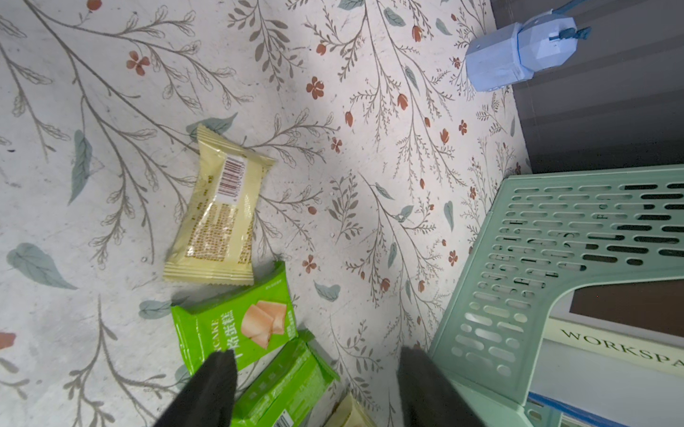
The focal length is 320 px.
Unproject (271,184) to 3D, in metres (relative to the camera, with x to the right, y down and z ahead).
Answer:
(-0.051, -0.020, 0.222)

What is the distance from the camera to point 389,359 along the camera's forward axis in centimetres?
30.5

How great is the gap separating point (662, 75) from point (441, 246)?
327mm

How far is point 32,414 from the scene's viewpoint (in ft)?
0.467

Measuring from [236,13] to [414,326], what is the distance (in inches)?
11.75

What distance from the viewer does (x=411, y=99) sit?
321 millimetres

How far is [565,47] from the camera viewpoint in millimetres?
327

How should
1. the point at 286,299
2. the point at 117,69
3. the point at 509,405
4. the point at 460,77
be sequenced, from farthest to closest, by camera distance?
the point at 460,77 → the point at 509,405 → the point at 286,299 → the point at 117,69

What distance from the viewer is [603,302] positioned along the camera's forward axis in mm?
292

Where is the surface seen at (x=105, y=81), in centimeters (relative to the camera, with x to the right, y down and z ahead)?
(-12.7, -6.6, 15.4)

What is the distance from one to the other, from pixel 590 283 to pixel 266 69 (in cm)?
32.1

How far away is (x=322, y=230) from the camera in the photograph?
25.3cm

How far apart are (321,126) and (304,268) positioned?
0.345ft

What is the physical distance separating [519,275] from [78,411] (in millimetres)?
366

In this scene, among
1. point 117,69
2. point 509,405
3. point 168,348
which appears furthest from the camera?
point 509,405

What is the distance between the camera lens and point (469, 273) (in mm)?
378

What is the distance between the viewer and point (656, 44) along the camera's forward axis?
38.4 cm

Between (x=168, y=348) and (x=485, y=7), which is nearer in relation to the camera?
(x=168, y=348)

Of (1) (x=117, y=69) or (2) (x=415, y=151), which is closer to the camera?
(1) (x=117, y=69)

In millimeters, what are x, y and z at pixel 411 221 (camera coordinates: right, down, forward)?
(67, 6, 324)

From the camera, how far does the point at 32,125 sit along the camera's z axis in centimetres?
13.6

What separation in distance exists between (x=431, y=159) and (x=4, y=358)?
1.122ft

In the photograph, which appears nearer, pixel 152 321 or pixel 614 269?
pixel 152 321
